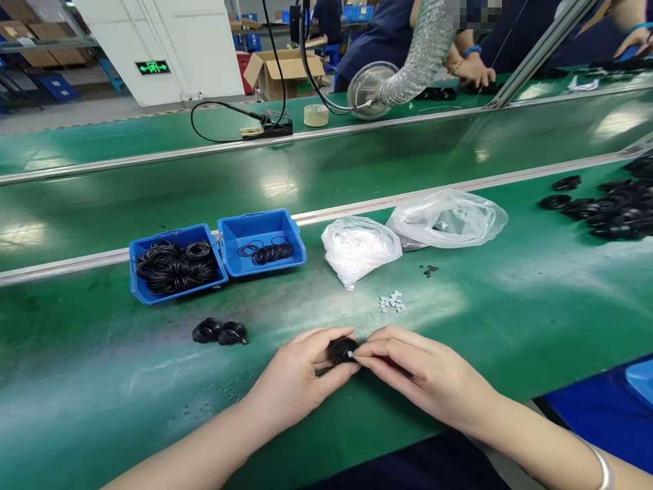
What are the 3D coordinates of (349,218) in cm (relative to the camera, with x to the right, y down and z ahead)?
(3.4, -5.5, 35.8)

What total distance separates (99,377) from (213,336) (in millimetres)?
147

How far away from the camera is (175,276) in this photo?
0.890ft

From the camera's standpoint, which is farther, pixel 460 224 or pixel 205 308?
pixel 460 224

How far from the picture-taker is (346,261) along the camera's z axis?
1.112ft

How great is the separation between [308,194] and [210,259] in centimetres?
56.8

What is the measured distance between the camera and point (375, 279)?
36.4 cm

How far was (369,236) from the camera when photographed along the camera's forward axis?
0.37 metres

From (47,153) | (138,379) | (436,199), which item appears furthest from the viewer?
(47,153)

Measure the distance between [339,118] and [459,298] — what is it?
79.3 cm

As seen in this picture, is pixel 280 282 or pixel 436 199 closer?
pixel 280 282

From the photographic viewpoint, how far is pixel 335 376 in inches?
8.85

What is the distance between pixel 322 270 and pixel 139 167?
0.66 meters

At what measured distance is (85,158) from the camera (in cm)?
55.5

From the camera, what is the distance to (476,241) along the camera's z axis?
377 millimetres

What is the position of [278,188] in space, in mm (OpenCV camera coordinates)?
(-168, -258, 727)

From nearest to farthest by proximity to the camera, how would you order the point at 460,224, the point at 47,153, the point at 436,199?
the point at 436,199
the point at 460,224
the point at 47,153

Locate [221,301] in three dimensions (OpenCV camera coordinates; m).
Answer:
(-0.161, 0.114, 0.308)

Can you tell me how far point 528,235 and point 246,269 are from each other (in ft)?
1.76

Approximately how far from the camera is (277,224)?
399 mm

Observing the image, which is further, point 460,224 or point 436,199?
point 460,224

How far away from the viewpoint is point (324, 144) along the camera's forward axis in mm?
725

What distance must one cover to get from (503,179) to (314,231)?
0.49 m
